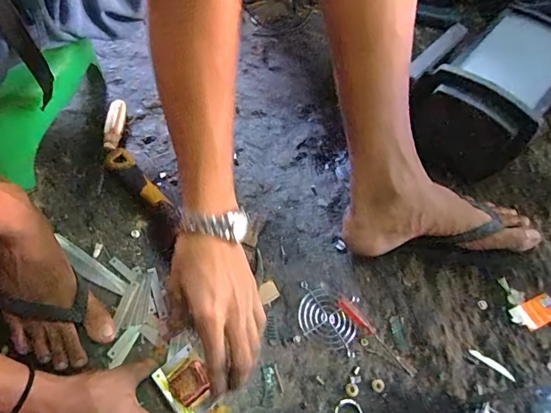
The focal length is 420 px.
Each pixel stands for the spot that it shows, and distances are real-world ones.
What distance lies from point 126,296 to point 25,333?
0.397 ft

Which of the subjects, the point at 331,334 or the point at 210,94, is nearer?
the point at 210,94

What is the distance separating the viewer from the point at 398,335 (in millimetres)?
564

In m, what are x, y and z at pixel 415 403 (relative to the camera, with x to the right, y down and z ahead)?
(0.160, 0.232, 0.528)

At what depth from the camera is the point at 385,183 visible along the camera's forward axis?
53.1 cm

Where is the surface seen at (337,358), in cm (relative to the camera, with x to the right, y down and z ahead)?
(7.1, 18.5, 53.2)

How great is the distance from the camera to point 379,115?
516mm

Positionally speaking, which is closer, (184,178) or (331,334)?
(184,178)

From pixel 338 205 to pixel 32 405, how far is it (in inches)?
17.65

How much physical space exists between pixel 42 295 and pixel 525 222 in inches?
23.95

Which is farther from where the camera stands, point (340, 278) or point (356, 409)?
point (340, 278)

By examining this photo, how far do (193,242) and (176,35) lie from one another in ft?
0.598

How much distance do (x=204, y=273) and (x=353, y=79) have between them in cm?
29.4

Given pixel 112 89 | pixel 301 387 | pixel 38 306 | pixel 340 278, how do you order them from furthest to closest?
pixel 112 89
pixel 340 278
pixel 301 387
pixel 38 306

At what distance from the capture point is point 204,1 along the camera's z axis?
32.5cm

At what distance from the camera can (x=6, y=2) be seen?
0.351 meters

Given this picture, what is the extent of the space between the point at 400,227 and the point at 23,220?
433mm

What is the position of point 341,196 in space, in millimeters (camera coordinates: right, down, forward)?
(90, -14, 633)

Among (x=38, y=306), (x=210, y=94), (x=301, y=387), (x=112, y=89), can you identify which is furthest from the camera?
(x=112, y=89)

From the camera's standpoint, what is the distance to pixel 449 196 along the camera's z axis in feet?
1.826

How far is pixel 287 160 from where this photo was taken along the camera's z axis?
0.649 m

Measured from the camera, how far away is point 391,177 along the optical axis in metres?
0.531

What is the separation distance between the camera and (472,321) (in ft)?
1.963
